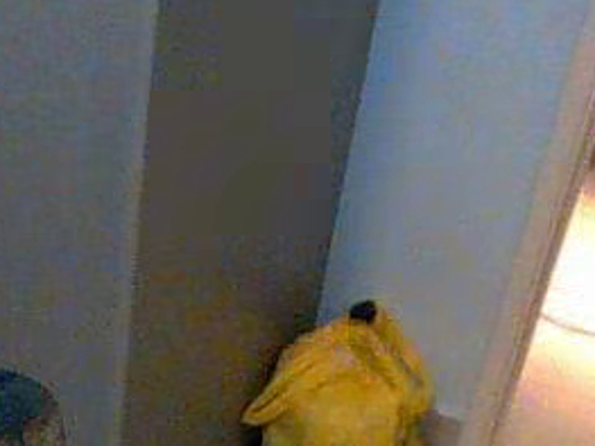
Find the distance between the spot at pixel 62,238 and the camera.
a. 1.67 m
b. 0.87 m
b.
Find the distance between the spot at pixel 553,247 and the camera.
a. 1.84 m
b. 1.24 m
b.
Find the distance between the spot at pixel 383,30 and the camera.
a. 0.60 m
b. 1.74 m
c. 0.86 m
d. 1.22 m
d.
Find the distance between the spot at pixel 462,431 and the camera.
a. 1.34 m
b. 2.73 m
a.
